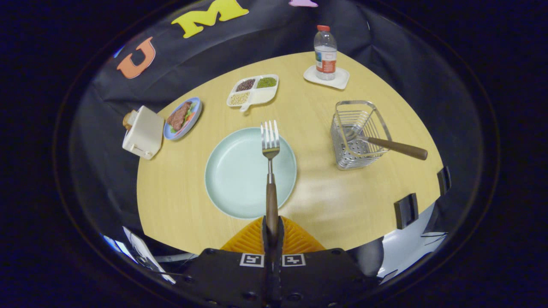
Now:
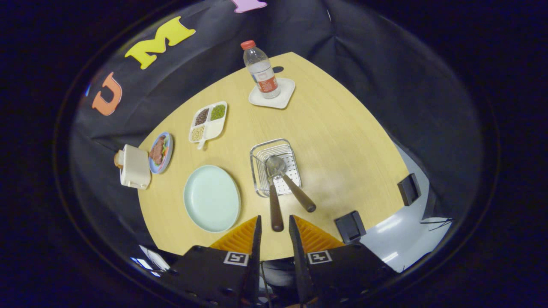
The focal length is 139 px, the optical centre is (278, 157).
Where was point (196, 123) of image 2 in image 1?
[237, 90]
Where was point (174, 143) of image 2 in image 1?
[203, 109]
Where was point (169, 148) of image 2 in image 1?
[196, 113]
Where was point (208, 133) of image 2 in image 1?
[254, 99]
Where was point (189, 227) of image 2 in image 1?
[198, 210]
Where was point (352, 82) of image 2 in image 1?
hidden
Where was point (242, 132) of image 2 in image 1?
[297, 102]
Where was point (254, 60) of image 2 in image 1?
[325, 42]
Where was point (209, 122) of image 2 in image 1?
[255, 90]
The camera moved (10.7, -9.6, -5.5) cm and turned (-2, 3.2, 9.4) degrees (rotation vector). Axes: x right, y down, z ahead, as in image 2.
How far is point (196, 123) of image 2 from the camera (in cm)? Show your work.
Same point in image 1: (237, 90)
Lens distortion: too large to triangulate
Depth by eye ≈ 43.0 cm
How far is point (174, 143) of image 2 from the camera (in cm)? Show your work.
Same point in image 1: (203, 109)
Lens distortion: too large to triangulate
Depth by eye ≈ 45.8 cm
